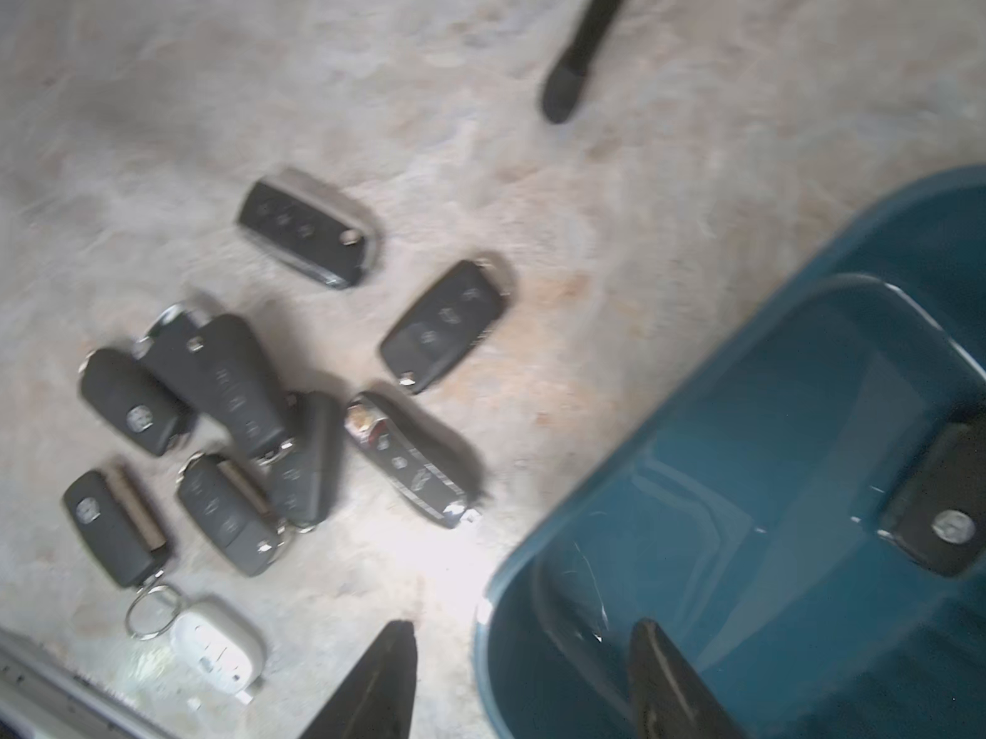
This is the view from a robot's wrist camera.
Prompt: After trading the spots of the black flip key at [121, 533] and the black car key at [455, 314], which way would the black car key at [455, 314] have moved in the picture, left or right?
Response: left

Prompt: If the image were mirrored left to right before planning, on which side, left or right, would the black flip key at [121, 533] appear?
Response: right

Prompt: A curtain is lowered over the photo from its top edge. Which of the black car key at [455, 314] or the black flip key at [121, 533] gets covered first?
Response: the black car key

